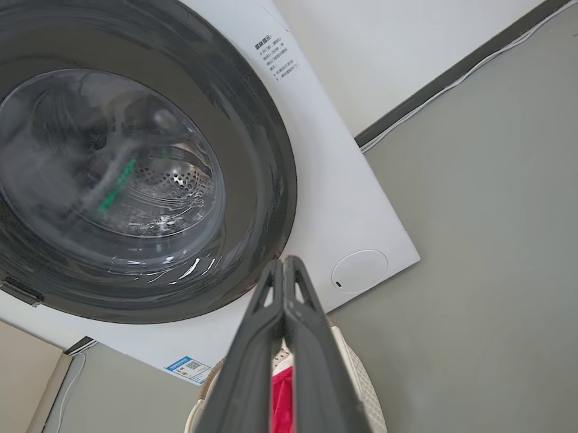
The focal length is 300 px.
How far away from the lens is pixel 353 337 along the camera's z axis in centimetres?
56.5

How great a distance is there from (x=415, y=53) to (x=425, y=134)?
0.796 feet

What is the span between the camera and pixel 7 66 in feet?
0.989

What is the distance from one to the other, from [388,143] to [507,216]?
454mm

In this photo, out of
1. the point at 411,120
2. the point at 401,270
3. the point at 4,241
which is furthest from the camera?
the point at 411,120

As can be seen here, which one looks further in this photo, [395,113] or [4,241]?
[395,113]

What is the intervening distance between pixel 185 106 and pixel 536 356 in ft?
1.790

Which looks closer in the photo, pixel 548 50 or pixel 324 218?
pixel 324 218

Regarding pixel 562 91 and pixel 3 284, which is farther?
pixel 562 91

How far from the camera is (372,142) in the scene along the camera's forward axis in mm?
962

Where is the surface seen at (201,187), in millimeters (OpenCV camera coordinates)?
(-134, -44, 453)

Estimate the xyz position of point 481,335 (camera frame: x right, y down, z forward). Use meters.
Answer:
(0.289, 0.178, 0.429)

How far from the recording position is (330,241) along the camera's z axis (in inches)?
20.53

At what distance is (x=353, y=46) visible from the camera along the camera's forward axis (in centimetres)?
83.4

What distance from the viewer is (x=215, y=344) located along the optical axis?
1.988 ft

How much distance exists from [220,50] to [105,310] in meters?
0.460

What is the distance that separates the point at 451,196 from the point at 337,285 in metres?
0.303

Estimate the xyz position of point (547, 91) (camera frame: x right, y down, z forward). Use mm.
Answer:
(541, -263, 629)

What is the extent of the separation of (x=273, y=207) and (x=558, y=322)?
41.6 centimetres

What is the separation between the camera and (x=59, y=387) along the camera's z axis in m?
1.276

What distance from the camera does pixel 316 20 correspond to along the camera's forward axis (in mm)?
795

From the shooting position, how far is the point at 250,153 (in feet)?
1.241

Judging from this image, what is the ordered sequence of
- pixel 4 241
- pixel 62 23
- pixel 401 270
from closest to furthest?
pixel 62 23 < pixel 4 241 < pixel 401 270
